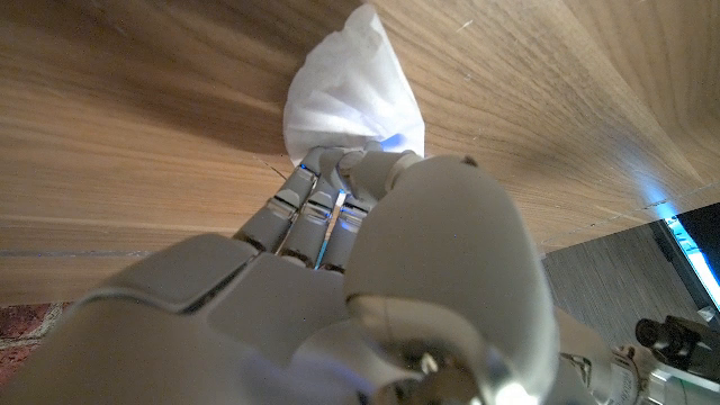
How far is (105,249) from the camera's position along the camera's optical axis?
224 mm

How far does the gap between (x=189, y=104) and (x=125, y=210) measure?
0.119 meters

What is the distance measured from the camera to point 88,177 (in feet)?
0.486

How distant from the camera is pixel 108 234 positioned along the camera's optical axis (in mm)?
205

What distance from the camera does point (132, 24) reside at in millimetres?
89

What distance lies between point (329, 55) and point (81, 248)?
0.269 m

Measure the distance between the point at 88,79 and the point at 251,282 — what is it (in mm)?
116

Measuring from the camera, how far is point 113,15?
0.086 meters

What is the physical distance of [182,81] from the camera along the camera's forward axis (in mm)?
109

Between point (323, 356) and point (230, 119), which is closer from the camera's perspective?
point (323, 356)

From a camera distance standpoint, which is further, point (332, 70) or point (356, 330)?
point (332, 70)

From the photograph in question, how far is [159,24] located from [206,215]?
0.143 m

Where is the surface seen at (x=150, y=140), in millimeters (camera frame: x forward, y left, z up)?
(133, 114, 35)

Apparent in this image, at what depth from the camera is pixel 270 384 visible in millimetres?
50

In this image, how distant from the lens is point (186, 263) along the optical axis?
6.1cm

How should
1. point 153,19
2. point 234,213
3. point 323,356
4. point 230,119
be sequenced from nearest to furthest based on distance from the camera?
point 323,356
point 153,19
point 230,119
point 234,213

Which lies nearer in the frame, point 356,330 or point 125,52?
point 356,330

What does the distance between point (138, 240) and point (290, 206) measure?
0.671 ft

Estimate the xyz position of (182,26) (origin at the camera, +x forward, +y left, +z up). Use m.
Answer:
(0.092, 0.067, 0.063)

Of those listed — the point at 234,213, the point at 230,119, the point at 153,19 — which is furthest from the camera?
the point at 234,213

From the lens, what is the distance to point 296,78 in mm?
114

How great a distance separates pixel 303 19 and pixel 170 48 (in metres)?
0.053

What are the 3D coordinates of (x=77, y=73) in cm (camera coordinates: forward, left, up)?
(10.0, 11.5, 5.1)
